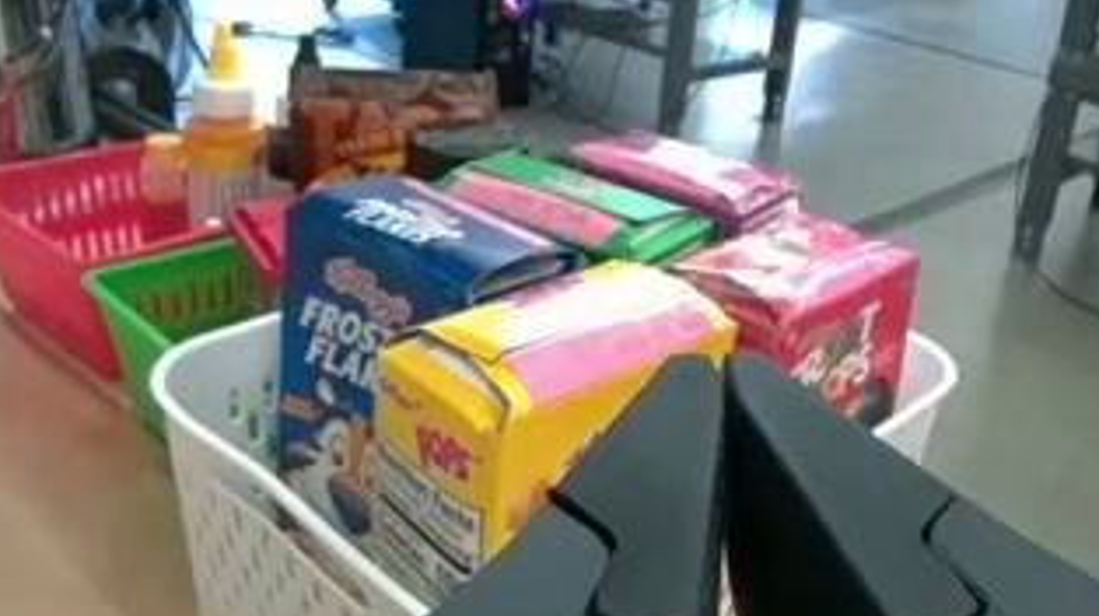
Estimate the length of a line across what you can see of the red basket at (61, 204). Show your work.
Physical size ≈ 8.8 cm
Edge pixels: (16, 307), (141, 151)
Size in the image = √((141 − 16)² + (307 − 151)²) = 200 px
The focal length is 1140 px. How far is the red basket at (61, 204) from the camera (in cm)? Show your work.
Distance = focal length × physical size / size in the image = 1140 × 8.8 / 200 = 50.2 cm
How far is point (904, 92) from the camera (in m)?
3.370
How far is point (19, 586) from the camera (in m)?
0.330
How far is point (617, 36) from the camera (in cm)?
279.5
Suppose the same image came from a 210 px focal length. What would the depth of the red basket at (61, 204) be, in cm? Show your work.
Distance = focal length × physical size / size in the image = 210 × 8.8 / 200 = 9.2 cm
